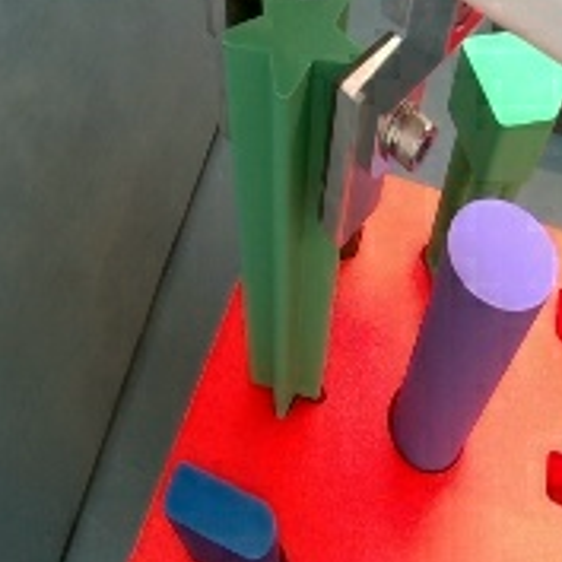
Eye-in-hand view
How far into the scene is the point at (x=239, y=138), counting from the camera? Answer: 14.1 centimeters
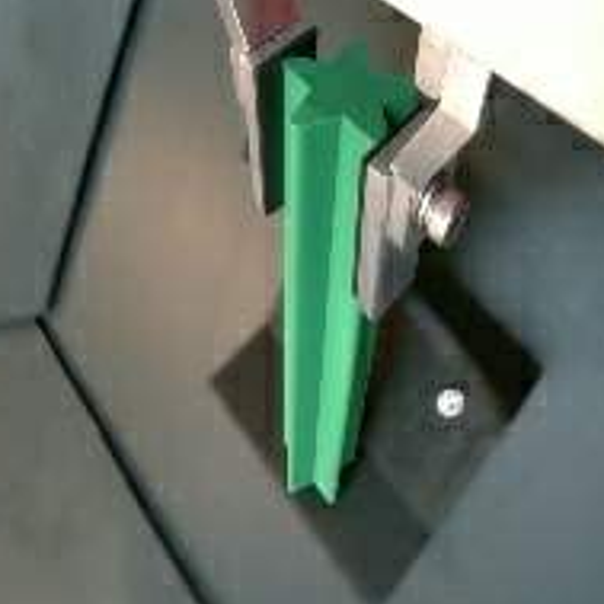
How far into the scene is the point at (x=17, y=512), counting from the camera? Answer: 34.7 centimeters
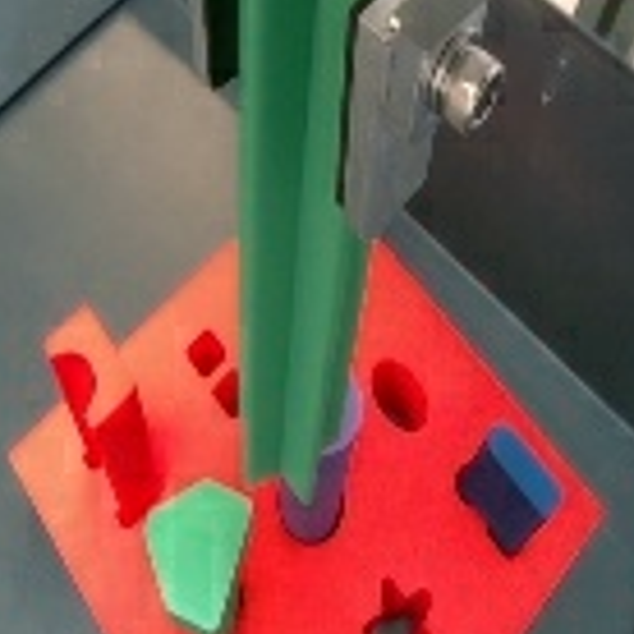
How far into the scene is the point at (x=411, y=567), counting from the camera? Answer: 38.1 centimeters
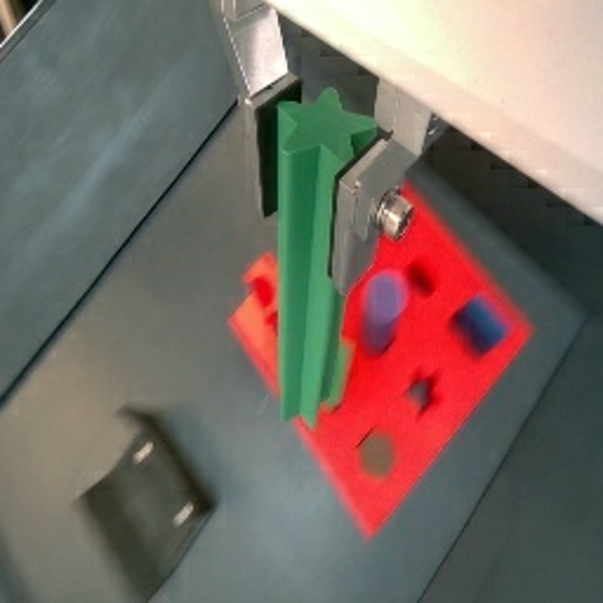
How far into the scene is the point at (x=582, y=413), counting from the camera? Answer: 36.9 centimeters
